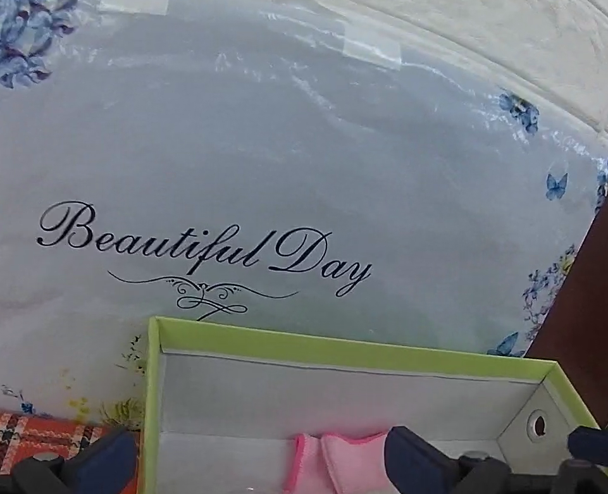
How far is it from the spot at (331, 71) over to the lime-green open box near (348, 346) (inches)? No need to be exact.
About 6 in.

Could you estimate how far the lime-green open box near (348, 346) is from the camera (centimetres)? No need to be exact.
I'd estimate 25 cm.

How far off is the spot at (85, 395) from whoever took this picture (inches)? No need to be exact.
Looks like 10 in.

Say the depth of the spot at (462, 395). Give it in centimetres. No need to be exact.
29 cm, roughly.

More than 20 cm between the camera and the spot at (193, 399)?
yes

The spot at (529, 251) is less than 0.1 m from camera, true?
no

